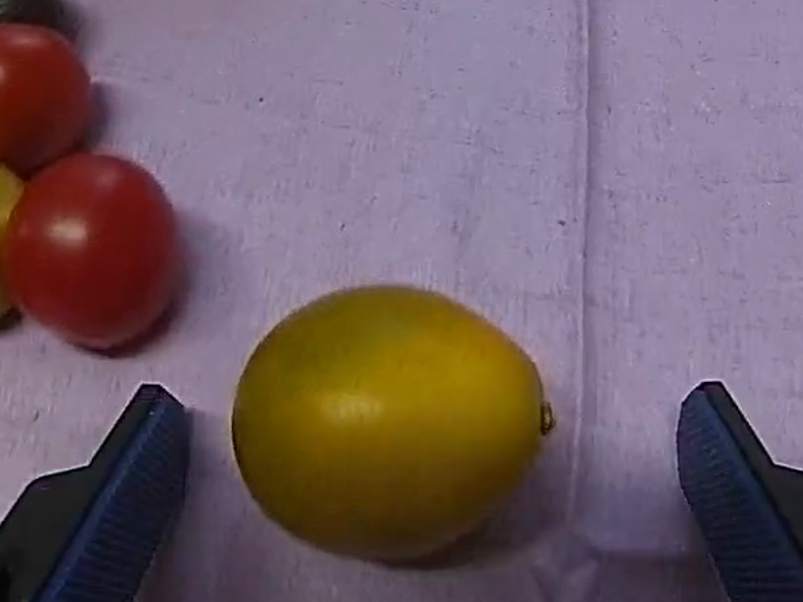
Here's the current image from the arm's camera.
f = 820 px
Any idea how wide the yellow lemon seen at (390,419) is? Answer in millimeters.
37 millimeters

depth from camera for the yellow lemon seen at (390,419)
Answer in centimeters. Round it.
9 centimeters

